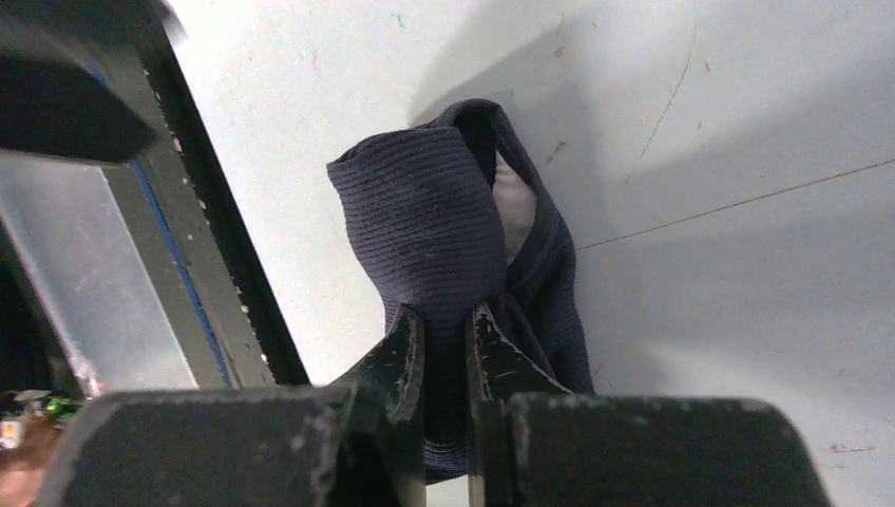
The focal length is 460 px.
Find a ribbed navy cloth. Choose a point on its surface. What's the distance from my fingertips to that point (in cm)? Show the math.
Where the fingertips would meet: at (449, 308), depth ≈ 14.9 cm
Ribbed navy cloth: at (412, 179), depth ≈ 12.6 cm
Ahead = object depth - fingertip depth = 12.6 - 14.9 = -2.3 cm
Right of the fingertips ≈ -1.0 cm
Down from the fingertips ≈ -3.8 cm
Total distance = sqrt(ahead^2 + right^2 + down^2) = sqrt((-2.3)^2 + (-1.0)^2 + (-3.8)^2) = 4.6 cm
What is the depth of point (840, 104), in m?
0.094
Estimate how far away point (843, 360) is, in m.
0.107
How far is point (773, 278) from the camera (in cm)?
11.1
